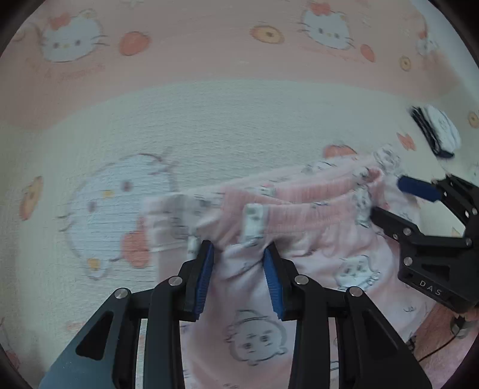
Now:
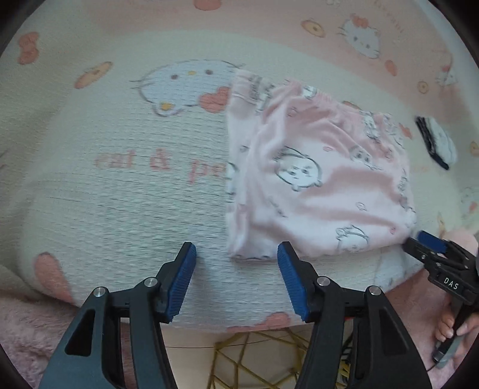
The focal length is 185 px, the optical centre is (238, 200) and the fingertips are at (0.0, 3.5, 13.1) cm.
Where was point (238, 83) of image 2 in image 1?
[152, 227]
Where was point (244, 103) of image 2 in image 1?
[170, 253]
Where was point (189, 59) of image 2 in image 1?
[103, 163]
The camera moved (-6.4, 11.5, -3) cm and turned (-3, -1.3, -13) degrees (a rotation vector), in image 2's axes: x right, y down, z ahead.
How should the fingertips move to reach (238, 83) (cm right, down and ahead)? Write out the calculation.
In image 1: (152, 227)
Lens distortion: too large to triangulate
Depth ≈ 16.1 cm
Right of the camera ≈ 0.0 cm
Down from the camera ≈ -11.9 cm
From the fingertips = (right, down, depth) - fingertips = (0.0, -11.9, 16.1) - (0.0, 3.5, 13.1) = (0.0, -15.4, 3.0) cm
Between the fingers? no
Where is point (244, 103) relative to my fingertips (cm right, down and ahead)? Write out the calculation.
In image 1: (170, 253)
Lens distortion: too large to triangulate
Depth ≈ 15.6 cm
Right of the camera ≈ 0.6 cm
Down from the camera ≈ -9.0 cm
From the fingertips = (right, down, depth) - fingertips = (0.6, -9.0, 15.6) - (0.0, 3.5, 13.1) = (0.6, -12.5, 2.5) cm
Between the fingers? no
